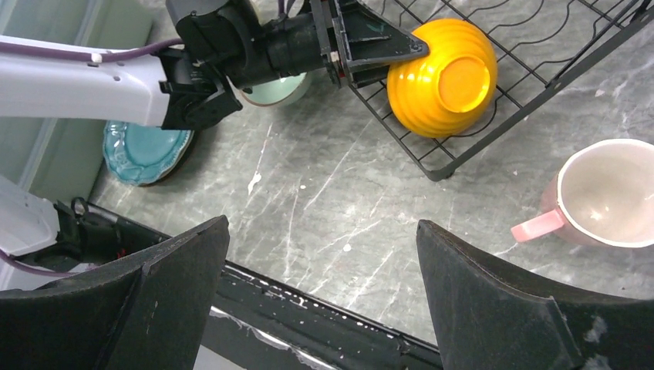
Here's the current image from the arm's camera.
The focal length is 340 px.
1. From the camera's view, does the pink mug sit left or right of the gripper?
right
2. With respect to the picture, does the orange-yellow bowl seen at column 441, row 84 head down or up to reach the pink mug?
down
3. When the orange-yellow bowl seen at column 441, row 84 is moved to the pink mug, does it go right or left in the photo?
right
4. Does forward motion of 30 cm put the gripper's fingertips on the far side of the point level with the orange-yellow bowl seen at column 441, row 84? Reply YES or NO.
YES
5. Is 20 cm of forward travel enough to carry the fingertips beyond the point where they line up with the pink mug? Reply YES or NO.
YES
